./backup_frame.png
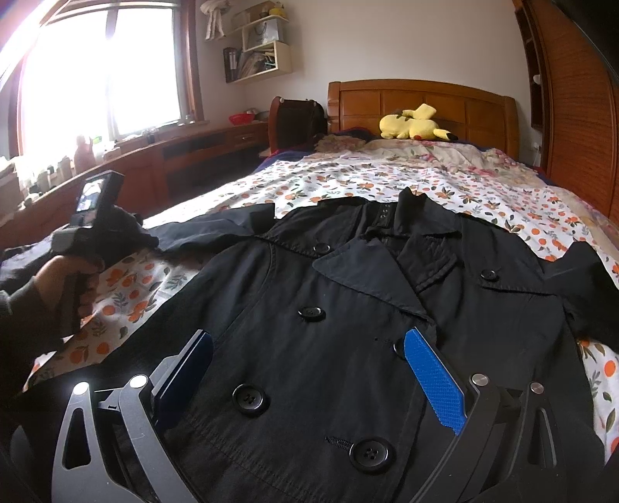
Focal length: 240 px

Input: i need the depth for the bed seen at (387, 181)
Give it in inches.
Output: 25.3 inches
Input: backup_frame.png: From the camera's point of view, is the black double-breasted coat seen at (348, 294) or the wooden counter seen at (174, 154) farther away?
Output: the wooden counter
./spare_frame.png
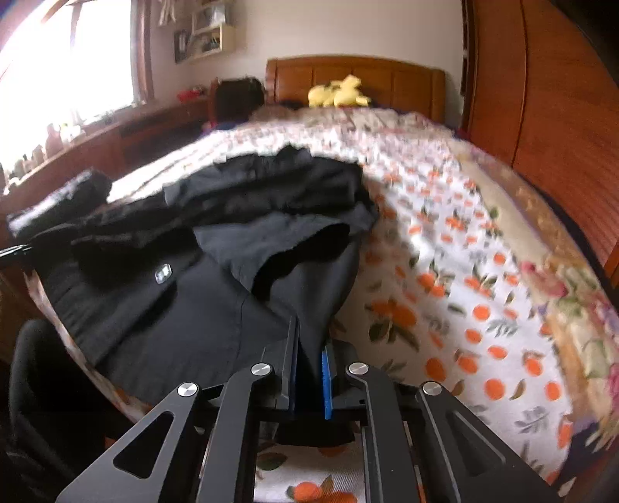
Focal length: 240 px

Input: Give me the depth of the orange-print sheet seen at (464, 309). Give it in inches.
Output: 8.4 inches
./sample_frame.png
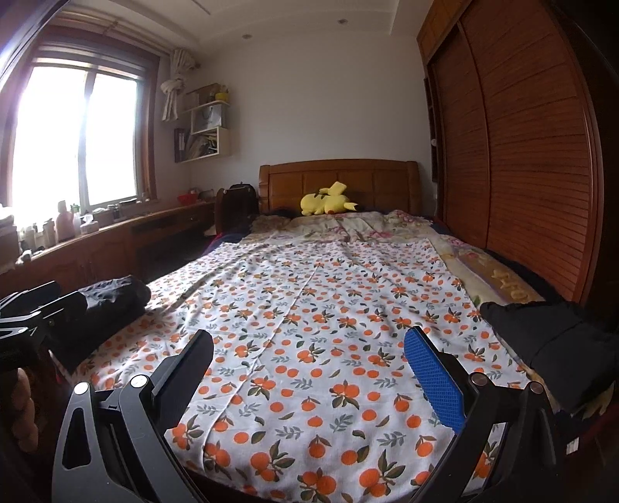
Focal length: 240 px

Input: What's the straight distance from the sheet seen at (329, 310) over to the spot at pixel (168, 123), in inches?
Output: 97.4 inches
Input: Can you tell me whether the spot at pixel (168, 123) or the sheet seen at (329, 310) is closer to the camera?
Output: the sheet seen at (329, 310)
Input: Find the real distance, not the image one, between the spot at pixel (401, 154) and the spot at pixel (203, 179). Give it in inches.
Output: 81.9 inches
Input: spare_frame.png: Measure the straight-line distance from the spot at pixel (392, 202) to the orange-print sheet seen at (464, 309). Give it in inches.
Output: 10.2 inches
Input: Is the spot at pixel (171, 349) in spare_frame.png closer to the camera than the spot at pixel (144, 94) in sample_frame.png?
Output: yes
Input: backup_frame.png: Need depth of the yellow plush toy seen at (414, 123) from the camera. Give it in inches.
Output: 48.7 inches
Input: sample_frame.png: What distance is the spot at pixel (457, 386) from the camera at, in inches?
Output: 2.4 inches
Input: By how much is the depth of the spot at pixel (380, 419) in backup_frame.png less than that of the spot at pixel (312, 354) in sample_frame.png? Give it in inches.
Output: 12.8 inches
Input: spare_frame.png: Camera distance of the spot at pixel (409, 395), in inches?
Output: 2.6 inches
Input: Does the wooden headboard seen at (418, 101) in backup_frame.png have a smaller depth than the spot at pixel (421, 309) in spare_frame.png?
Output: no
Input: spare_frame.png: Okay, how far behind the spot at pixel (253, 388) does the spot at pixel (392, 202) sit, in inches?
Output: 13.7 inches
